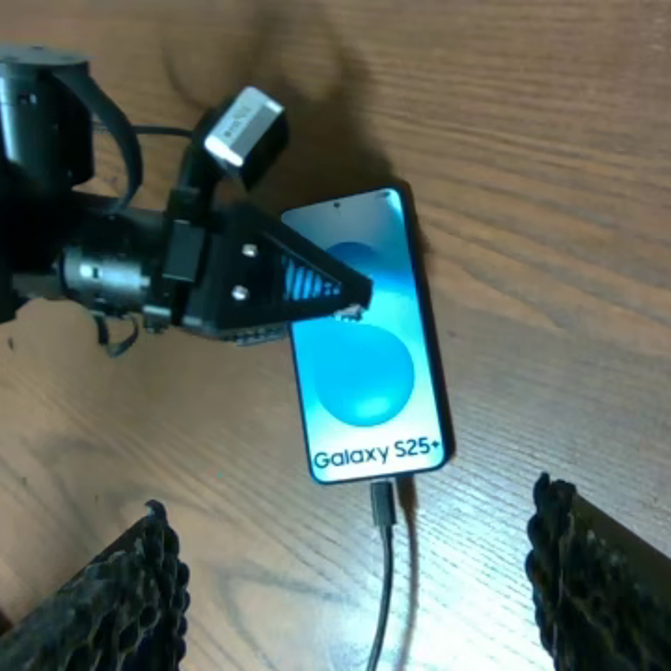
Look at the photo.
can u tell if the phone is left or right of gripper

right

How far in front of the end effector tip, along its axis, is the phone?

8.9 inches

